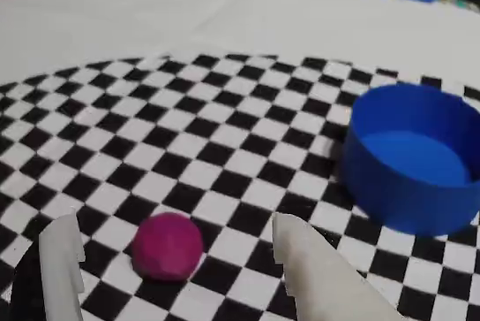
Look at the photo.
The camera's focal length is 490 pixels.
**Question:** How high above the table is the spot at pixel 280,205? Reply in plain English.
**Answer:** It's 0.0 cm up.

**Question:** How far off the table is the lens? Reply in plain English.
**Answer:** The camera is at 20.0 cm.

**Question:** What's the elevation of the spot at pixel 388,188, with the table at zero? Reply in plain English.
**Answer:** Its height is 2.6 cm.

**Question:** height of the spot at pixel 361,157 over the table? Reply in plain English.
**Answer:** Its height is 3.1 cm.

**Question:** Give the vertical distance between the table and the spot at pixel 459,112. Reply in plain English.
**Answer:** It's 2.7 cm up.

